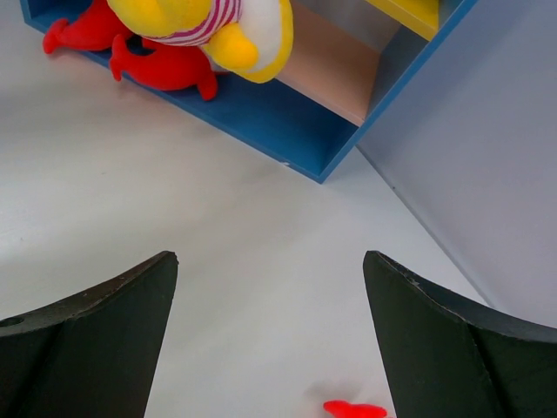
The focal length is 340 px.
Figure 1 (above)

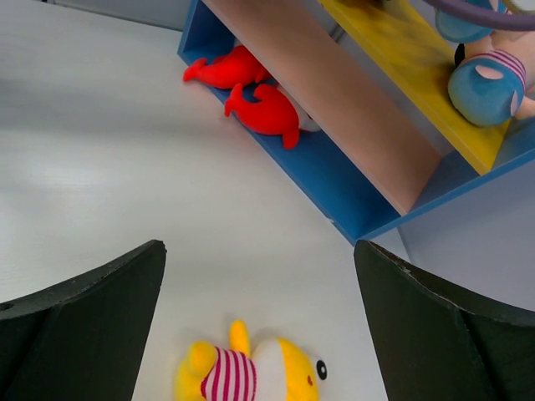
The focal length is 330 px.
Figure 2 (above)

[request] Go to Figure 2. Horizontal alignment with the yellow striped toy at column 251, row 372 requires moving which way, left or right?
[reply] left
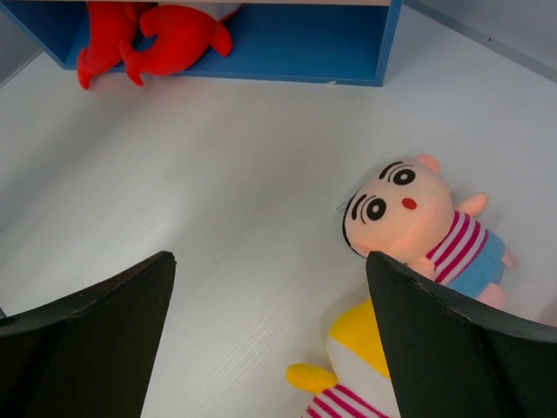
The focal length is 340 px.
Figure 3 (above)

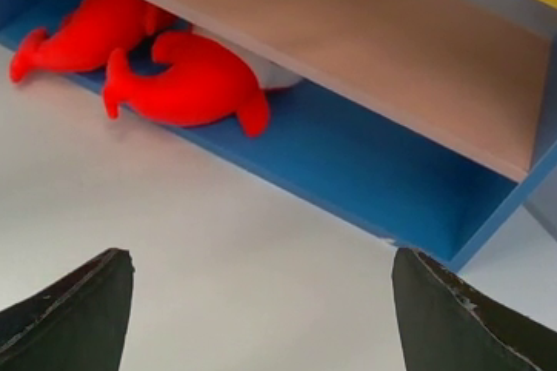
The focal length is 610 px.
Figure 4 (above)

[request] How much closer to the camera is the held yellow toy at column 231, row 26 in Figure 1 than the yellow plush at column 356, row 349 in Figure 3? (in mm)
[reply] 45 millimetres
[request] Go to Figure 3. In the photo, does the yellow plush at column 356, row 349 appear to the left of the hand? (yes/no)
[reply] no
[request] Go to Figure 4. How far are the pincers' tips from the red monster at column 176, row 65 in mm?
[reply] roughly 432 millimetres
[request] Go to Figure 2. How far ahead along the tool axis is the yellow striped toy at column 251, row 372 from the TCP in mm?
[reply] roughly 13 millimetres
